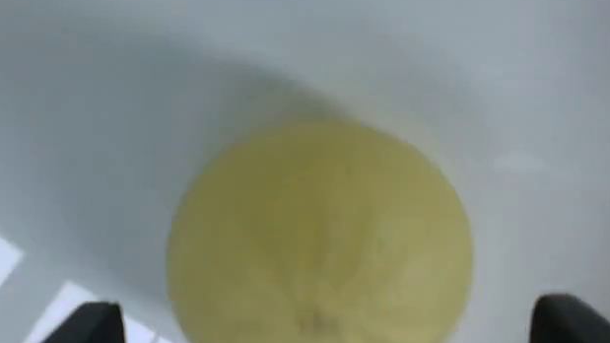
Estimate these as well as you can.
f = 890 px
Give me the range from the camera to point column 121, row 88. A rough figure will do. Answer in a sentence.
The distance from the camera to point column 121, row 88 is 18 cm.
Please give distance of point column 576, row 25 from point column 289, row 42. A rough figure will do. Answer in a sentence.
The actual distance between point column 576, row 25 and point column 289, row 42 is close to 5 cm.
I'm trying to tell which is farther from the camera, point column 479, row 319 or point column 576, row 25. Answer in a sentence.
Comparing point column 479, row 319 with point column 576, row 25, the object at greater depth is point column 479, row 319.
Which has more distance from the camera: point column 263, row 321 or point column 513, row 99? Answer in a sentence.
As for point column 513, row 99 and point column 263, row 321, the farther away is point column 513, row 99.
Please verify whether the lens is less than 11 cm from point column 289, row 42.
No
